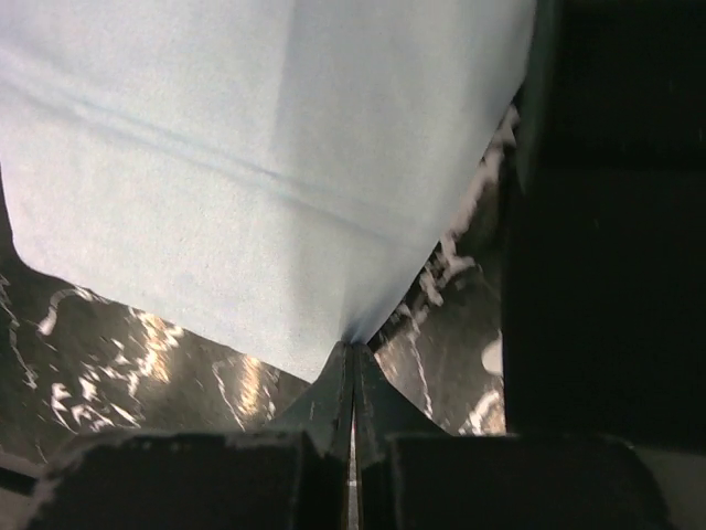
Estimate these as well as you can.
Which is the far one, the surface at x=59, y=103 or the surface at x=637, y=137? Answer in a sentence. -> The surface at x=59, y=103 is the farther one.
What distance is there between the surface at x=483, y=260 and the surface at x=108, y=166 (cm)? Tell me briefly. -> About 11.9 centimeters apart.
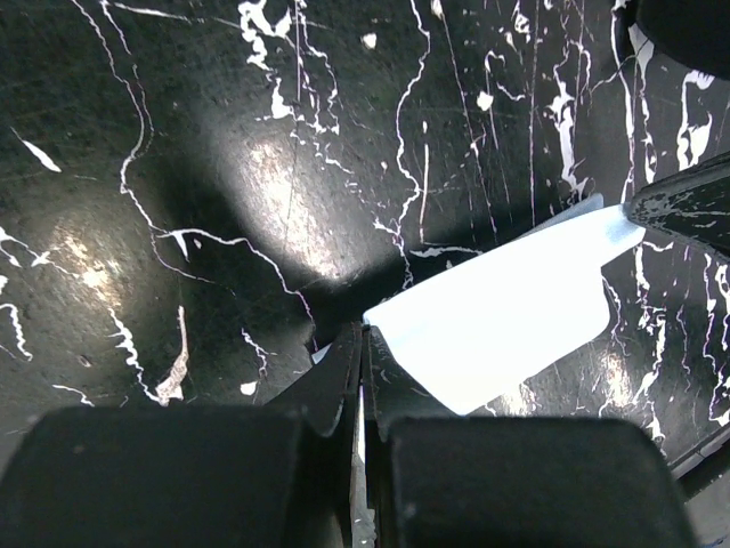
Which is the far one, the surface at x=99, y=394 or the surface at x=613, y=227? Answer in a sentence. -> The surface at x=613, y=227 is the farther one.
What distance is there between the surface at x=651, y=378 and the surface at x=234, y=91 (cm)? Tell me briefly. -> About 25.9 centimeters apart.
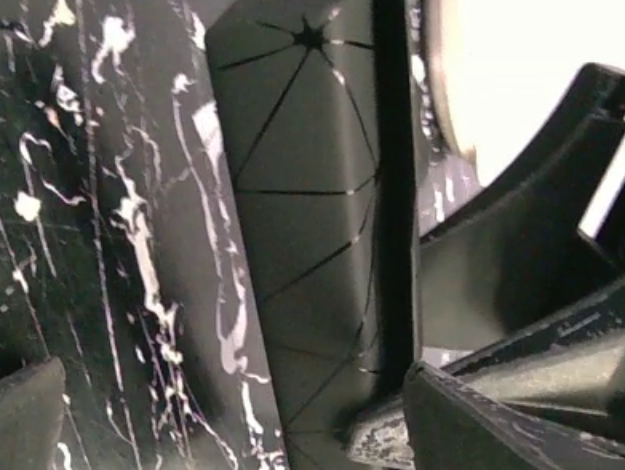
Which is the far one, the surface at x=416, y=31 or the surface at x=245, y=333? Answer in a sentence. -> The surface at x=416, y=31 is the farther one.
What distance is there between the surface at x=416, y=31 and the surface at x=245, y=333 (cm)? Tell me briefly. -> About 26.8 centimeters apart.
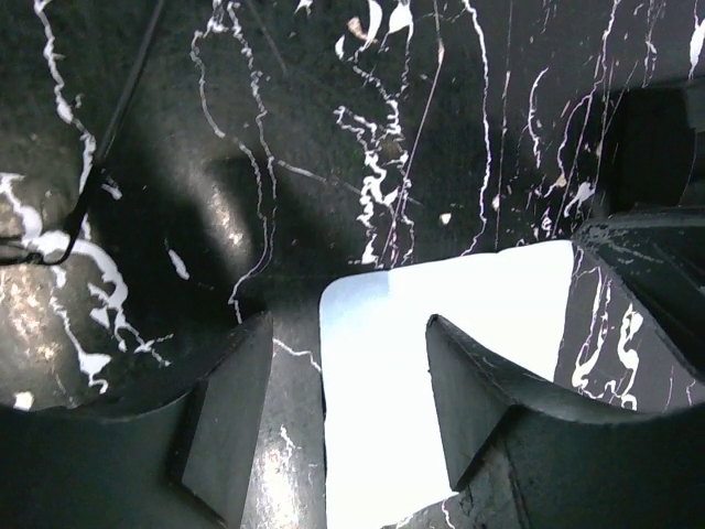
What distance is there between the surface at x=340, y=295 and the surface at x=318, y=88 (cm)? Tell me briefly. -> About 7.3 centimeters apart.
